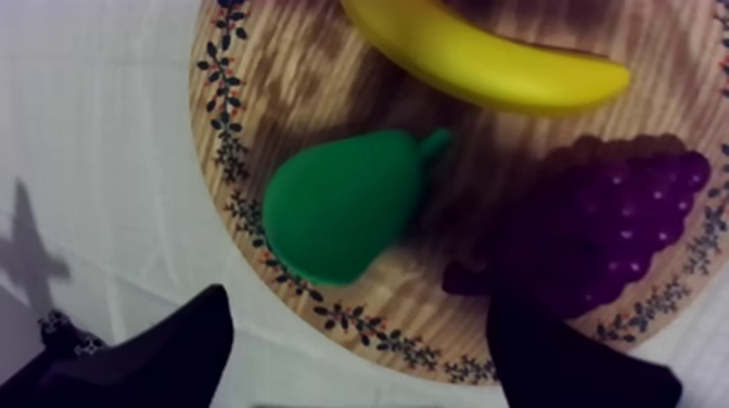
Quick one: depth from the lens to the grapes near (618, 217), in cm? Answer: 14.4cm.
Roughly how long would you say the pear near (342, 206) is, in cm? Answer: 7.8cm.
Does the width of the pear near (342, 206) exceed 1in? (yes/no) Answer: Yes.
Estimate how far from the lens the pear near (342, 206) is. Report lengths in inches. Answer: 6.7in.
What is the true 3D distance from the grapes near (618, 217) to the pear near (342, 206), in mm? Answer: 111mm.
